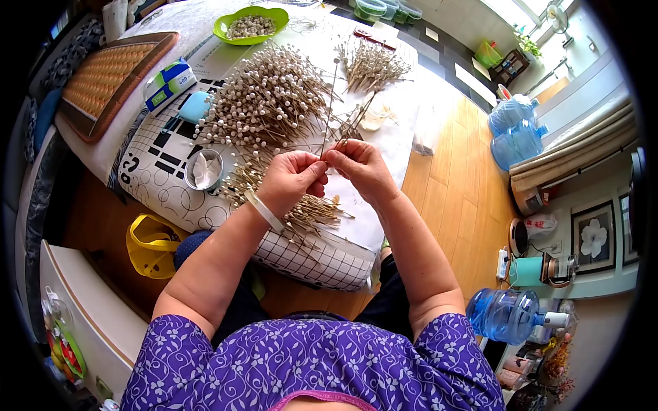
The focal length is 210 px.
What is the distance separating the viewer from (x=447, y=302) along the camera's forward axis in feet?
0.826

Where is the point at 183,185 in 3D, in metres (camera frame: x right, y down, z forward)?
(-0.291, -0.036, 0.359)

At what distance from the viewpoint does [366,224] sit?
0.414 meters

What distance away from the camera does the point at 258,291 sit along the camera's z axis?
67.6cm

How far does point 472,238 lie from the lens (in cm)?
90.7

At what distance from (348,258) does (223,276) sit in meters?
0.232

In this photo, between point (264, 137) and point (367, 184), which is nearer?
point (367, 184)

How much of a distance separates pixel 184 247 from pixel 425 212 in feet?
3.052

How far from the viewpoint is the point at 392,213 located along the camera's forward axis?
29.0 cm

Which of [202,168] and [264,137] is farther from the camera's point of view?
[264,137]

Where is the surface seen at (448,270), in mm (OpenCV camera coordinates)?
(192, 105, 276)

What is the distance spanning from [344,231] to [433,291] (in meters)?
0.201

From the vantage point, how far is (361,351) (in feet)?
0.656

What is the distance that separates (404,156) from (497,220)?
103.8cm

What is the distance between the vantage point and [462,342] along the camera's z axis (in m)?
0.165

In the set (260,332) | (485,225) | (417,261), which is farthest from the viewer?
(485,225)

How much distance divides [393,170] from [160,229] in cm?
73.1

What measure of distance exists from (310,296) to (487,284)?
99.9 centimetres

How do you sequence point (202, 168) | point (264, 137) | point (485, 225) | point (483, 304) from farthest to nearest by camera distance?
1. point (485, 225)
2. point (483, 304)
3. point (264, 137)
4. point (202, 168)

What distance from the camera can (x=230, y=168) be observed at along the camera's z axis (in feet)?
1.247

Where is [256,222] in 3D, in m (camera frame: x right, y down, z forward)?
(-0.089, 0.026, 0.262)

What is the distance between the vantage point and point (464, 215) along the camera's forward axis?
933 millimetres

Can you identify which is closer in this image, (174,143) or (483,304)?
(174,143)
